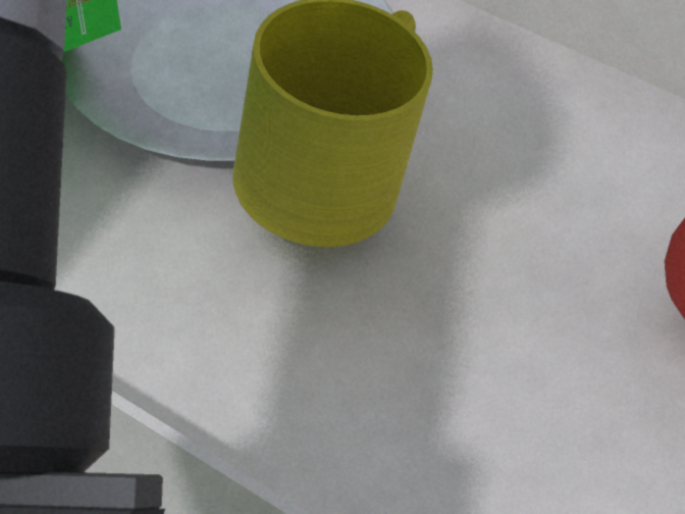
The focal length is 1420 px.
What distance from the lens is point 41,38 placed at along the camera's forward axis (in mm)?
259

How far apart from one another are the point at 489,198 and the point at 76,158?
0.23 meters

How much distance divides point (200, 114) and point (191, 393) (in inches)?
7.52

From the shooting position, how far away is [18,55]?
0.816 feet

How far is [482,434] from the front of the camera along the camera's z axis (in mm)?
669

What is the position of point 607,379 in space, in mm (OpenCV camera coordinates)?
(128, 60, 693)

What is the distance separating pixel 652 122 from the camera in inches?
32.10

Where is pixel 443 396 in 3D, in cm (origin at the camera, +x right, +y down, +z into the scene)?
(4.9, 6.7, 68.4)

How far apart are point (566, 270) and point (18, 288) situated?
0.53 meters

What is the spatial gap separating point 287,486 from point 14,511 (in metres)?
0.41

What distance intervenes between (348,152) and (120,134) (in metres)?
0.16

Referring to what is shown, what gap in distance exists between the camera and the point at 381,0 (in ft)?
2.78

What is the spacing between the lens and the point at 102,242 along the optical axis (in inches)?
29.27

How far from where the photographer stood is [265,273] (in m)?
0.73

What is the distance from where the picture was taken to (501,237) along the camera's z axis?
0.75 m

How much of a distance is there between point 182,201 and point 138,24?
0.471 ft

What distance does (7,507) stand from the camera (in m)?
0.24

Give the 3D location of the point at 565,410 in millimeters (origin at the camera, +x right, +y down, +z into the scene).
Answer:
(106, 73, 680)
